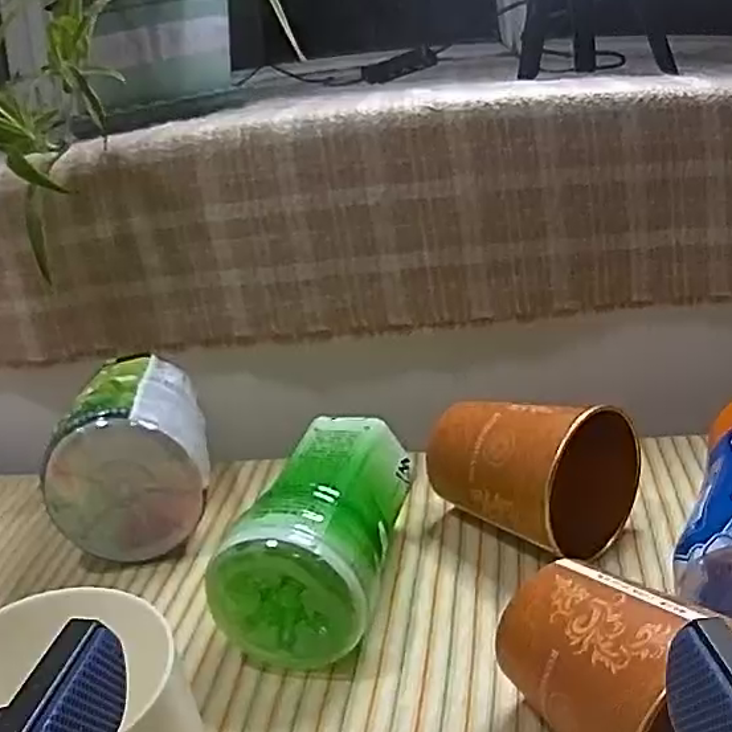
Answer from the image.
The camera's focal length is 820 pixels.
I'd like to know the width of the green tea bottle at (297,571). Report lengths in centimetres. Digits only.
5.8

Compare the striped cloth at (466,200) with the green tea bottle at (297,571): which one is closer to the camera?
green tea bottle

